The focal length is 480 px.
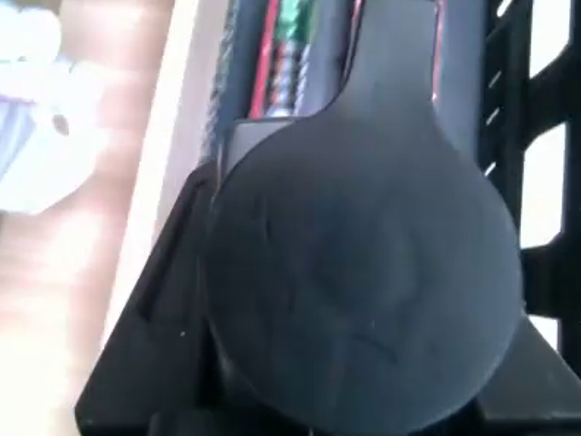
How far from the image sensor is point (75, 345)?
588mm

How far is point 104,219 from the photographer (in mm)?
616

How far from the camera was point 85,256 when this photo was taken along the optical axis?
607 millimetres

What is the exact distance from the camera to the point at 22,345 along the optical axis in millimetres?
590

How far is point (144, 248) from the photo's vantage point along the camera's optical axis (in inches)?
18.42

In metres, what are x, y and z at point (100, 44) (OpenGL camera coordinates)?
(-0.272, 0.249, -0.660)

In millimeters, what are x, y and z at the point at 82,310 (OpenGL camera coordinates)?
(-264, -117, -595)

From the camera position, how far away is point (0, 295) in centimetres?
60.0

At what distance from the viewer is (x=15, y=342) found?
591 millimetres

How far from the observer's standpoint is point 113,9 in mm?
670

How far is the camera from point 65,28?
659 mm

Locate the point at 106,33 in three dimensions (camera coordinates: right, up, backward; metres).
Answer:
(-0.265, 0.267, -0.663)
